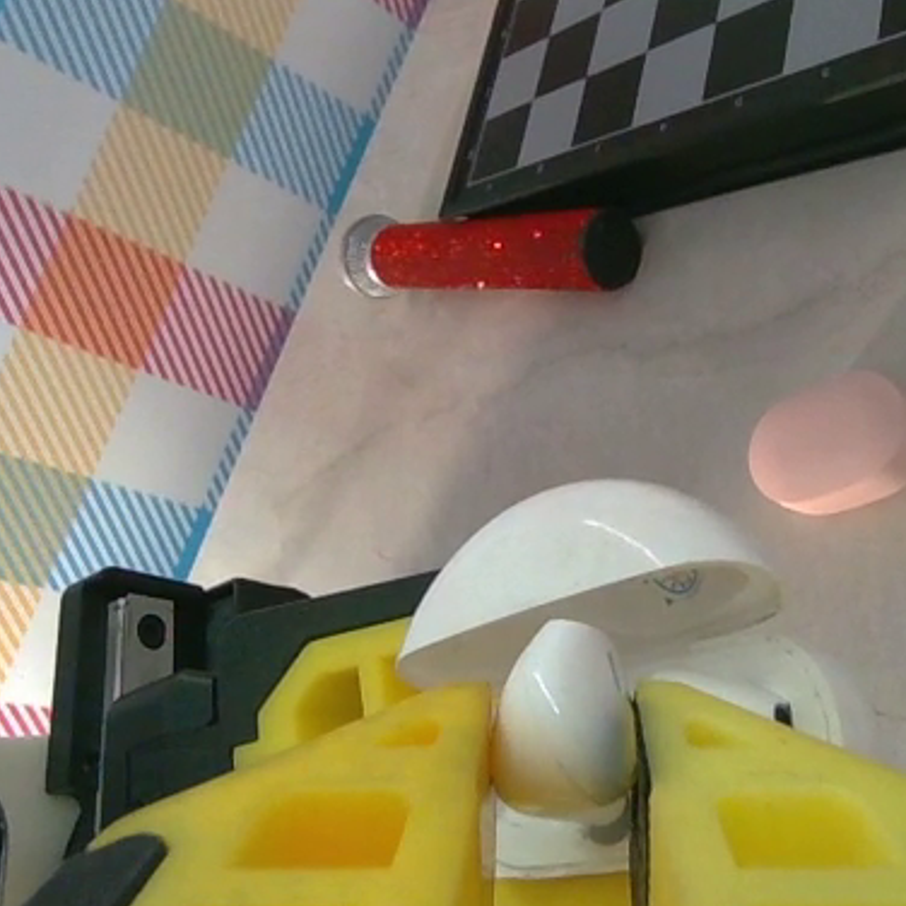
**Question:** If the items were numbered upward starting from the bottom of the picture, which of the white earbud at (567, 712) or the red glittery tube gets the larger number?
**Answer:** the red glittery tube

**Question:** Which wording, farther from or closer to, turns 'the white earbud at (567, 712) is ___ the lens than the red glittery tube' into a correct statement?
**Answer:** closer to

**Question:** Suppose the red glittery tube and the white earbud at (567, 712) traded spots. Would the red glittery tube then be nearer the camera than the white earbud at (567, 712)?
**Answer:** yes

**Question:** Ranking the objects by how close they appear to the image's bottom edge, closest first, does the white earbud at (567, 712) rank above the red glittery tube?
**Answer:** yes

